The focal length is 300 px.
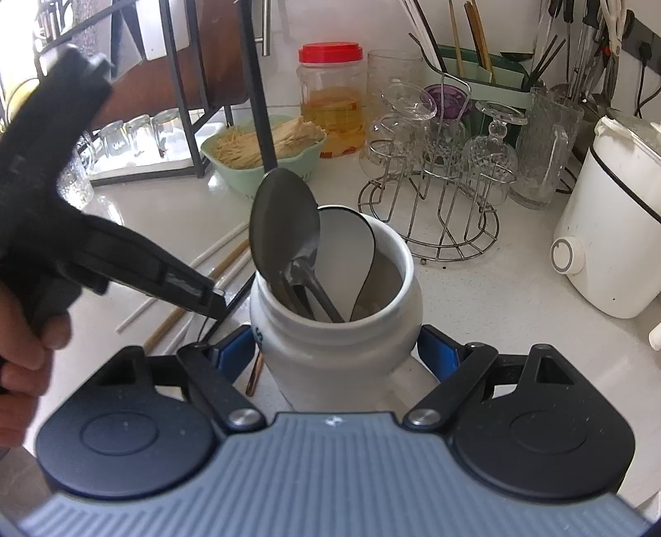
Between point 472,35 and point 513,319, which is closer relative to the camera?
point 513,319

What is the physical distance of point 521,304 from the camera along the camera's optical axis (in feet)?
0.84

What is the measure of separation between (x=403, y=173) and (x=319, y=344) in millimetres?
309

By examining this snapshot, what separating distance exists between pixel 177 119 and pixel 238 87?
0.11 m

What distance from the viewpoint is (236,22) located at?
0.34 meters

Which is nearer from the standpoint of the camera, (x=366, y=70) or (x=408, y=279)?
(x=408, y=279)

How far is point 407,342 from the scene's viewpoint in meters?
0.11

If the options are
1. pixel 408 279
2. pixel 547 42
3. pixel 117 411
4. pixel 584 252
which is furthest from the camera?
pixel 547 42

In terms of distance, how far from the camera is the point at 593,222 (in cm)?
22.1

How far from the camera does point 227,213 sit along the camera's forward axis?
359 mm

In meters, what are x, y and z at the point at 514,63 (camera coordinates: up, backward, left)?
(0.302, -0.351, -0.286)

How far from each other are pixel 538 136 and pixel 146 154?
601 millimetres

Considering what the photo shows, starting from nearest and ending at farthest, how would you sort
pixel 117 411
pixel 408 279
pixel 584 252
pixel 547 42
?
pixel 117 411 < pixel 408 279 < pixel 584 252 < pixel 547 42

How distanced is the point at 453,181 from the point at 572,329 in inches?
9.46

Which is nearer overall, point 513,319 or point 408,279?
point 408,279

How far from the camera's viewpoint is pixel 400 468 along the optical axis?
0.135ft

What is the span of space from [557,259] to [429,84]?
27.2 centimetres

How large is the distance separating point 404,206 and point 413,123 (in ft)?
0.33

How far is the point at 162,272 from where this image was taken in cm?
11.7

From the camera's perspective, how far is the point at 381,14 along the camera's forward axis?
1.200 feet

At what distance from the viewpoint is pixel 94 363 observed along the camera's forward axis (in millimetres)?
213

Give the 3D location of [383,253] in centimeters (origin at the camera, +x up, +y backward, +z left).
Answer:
(0.1, -12.8, -2.1)

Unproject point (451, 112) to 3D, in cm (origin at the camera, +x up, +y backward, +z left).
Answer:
(14.8, -27.9, -12.3)
